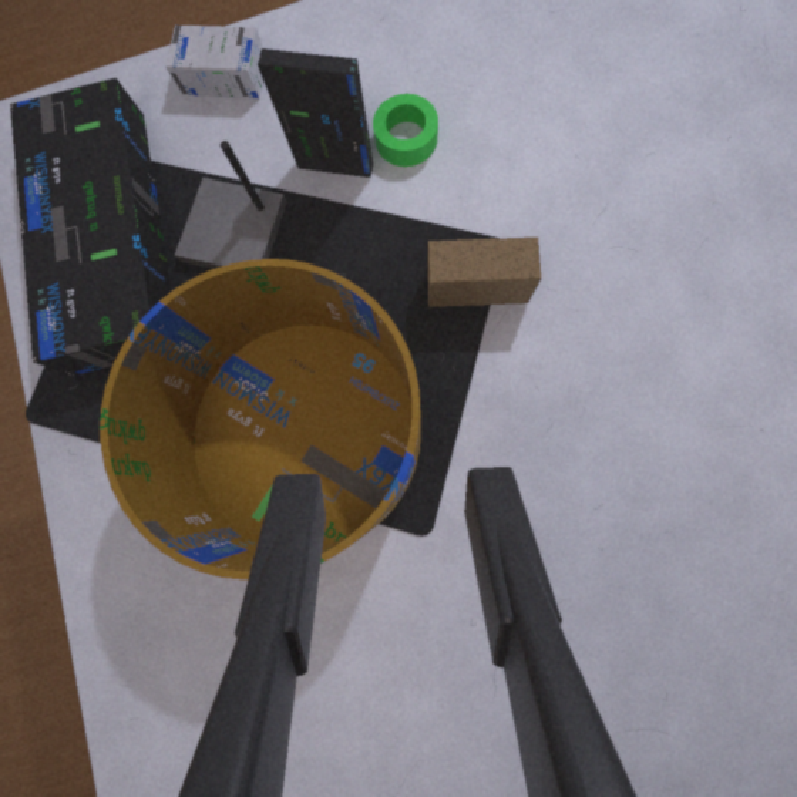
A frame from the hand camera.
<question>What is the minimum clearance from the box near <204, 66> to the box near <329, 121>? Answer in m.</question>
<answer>0.068 m</answer>
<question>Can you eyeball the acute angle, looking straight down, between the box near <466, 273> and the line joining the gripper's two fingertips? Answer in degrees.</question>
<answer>1°</answer>
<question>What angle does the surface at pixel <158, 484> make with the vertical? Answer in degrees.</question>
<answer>0°</answer>
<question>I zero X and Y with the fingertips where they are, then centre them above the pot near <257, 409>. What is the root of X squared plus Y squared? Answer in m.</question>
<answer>0.092 m</answer>
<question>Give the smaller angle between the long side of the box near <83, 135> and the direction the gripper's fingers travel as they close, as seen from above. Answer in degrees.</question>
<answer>78°</answer>
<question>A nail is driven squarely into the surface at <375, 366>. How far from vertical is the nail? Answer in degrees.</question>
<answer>0°</answer>
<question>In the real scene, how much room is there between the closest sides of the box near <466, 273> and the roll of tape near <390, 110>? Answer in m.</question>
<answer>0.092 m</answer>
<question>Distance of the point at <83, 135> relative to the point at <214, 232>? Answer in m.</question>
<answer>0.119 m</answer>
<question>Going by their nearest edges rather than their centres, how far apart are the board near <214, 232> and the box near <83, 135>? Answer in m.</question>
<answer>0.011 m</answer>
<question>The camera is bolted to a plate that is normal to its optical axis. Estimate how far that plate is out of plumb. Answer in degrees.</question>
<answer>79°</answer>
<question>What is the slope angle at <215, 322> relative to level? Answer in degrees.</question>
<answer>90°</answer>
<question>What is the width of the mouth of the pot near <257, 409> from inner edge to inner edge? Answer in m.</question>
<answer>0.164 m</answer>
